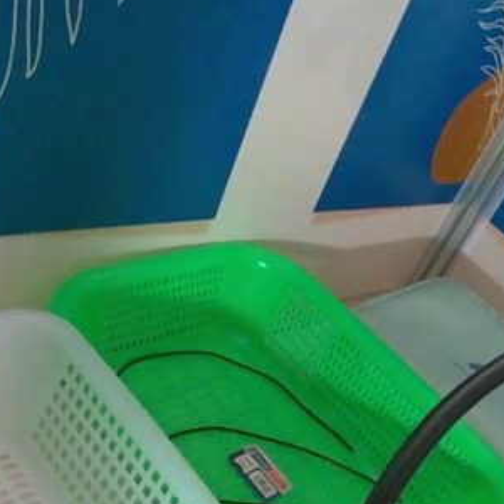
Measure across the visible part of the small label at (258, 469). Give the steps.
Physical span ≈ 5.2 cm
Edges: (242, 450), (280, 495)
Span in pixels = sqrt((280 - 242)^2 + (495 - 450)^2) = 59 px
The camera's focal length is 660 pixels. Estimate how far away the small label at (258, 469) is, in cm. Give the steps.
Distance from the camera = focal length * physical span / span in pixels = 660 * 5.2 / 59 = 58.2 cm
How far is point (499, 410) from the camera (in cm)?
63.4
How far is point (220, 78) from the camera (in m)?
0.499
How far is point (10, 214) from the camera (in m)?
0.468
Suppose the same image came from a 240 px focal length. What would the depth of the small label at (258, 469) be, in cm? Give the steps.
Distance from the camera = focal length * physical span / span in pixels = 240 * 5.2 / 59 = 21.2 cm
